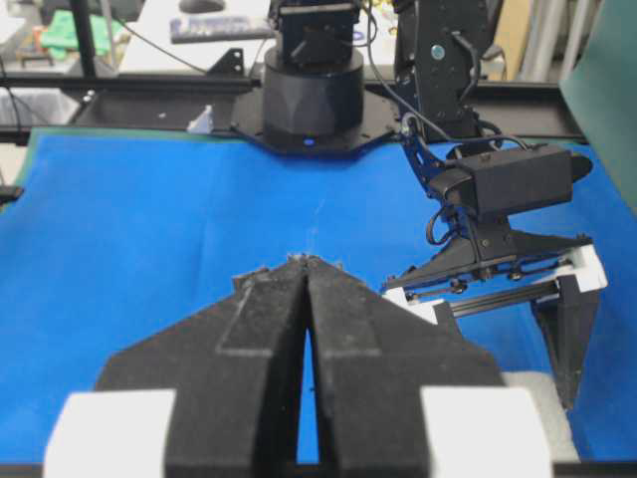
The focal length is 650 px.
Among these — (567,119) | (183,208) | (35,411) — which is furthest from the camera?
(567,119)

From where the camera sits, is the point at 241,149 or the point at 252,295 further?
the point at 241,149

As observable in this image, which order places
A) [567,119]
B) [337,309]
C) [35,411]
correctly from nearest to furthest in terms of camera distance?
[337,309]
[35,411]
[567,119]

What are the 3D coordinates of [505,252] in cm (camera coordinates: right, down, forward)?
(11.6, 0.2, 39.3)

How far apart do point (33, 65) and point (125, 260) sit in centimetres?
267.9

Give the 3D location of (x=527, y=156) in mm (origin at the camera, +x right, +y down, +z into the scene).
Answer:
(125, -54, 382)

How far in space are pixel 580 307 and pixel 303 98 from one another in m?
0.43

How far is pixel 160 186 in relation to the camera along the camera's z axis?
691mm

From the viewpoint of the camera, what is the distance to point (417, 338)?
0.295ft

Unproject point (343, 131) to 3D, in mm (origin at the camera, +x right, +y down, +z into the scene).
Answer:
(35, -139, 771)

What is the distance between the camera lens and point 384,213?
66.5 centimetres

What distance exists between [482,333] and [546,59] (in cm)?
252.3

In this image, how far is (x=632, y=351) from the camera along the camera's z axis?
1.698ft

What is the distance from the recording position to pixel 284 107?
74.7cm

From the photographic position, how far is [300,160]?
2.450 feet

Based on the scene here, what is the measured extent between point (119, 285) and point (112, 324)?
48 mm

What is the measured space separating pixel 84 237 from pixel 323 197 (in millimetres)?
244

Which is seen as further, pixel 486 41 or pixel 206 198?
pixel 206 198

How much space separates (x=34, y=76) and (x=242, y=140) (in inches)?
13.60

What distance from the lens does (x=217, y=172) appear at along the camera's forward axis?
71.8cm

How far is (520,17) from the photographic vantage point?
8.787ft

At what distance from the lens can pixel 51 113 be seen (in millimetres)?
863

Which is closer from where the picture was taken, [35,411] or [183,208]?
[35,411]
